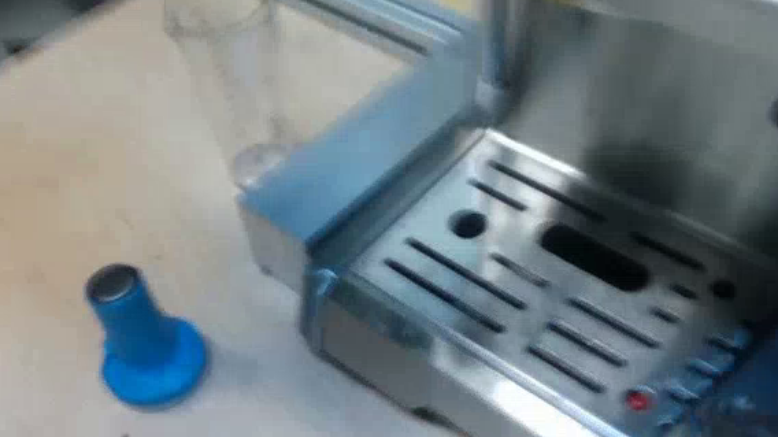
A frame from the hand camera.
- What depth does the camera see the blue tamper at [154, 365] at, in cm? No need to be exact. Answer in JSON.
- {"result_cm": 39}
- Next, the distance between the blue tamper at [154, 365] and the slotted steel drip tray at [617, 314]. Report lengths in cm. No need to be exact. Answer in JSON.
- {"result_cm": 21}
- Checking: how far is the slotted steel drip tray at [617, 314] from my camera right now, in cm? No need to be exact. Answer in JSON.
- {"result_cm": 35}
